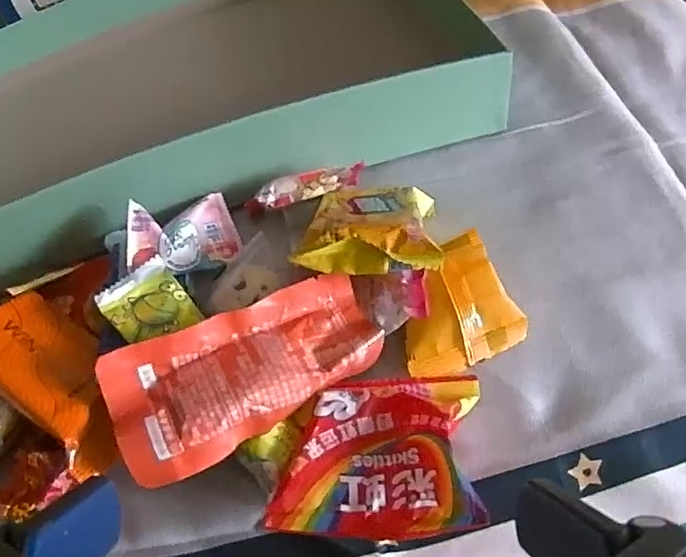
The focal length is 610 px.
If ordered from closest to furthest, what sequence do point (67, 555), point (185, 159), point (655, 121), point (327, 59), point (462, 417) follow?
1. point (67, 555)
2. point (462, 417)
3. point (185, 159)
4. point (655, 121)
5. point (327, 59)

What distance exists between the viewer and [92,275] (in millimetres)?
316

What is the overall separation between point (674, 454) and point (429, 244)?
0.483ft

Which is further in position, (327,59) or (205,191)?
(327,59)

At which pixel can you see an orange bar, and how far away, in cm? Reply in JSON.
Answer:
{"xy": [28, 360], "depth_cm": 25.6}

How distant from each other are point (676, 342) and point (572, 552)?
0.215 meters

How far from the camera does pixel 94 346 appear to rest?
277 mm

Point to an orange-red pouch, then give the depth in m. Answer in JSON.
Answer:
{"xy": [234, 382], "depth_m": 0.243}

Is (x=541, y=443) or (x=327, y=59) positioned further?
(x=327, y=59)

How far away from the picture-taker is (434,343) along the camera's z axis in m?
0.271

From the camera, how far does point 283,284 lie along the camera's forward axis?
292mm

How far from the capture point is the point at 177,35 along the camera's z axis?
18.00 inches

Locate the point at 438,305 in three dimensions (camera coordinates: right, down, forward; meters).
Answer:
(0.043, 0.012, 0.274)

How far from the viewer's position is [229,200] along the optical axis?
1.106 feet

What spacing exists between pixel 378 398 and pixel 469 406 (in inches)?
1.60

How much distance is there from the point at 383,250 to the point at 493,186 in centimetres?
11.1

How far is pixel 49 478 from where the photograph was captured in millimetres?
242

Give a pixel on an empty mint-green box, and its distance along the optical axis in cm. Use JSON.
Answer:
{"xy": [209, 139], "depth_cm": 30.7}

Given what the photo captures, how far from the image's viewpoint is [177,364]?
25.1 cm

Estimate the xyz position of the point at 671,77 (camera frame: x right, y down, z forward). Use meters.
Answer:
(0.238, -0.150, 0.384)
